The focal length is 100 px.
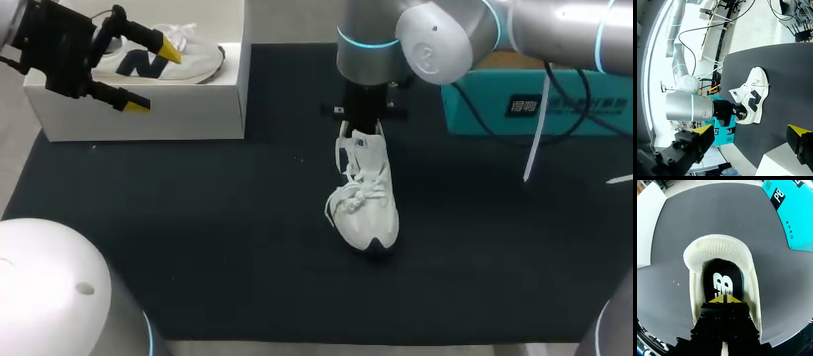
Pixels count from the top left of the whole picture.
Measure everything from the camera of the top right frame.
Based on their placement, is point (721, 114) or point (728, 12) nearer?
point (721, 114)

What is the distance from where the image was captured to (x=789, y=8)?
0.66 metres

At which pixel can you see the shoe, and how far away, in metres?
(754, 91), 0.426 metres

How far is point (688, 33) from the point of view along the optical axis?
9.454 ft

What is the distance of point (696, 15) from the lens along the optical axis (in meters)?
2.82

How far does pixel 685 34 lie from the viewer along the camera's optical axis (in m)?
2.86

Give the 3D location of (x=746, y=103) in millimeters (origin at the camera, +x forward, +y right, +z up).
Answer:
(435, 93, -69)

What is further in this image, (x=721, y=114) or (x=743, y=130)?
(x=743, y=130)

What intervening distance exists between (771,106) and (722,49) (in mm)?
3224

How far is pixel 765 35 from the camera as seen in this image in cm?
146.6

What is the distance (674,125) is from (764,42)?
12.588ft

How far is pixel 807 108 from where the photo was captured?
246mm

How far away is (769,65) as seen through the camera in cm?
42.7

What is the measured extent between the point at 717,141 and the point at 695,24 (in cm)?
358.0

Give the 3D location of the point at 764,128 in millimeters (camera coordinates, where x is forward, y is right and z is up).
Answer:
(431, 183, -198)

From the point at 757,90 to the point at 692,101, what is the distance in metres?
0.27

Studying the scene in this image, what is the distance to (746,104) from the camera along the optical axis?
435 millimetres

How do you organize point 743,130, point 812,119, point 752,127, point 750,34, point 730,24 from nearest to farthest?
point 812,119
point 752,127
point 743,130
point 750,34
point 730,24
